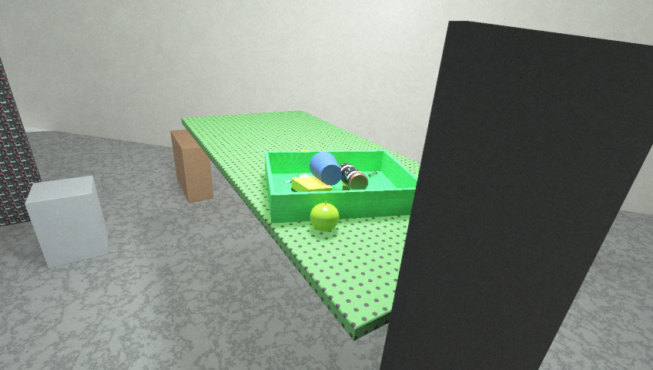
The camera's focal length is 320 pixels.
the cup seen at 326,168 ↔ the can seen at 353,177 distance - 7.7 cm.
estimated depth of the can seen at 353,177 - 80.8 cm.
the cup seen at 326,168 distance from viewpoint - 83.0 cm.
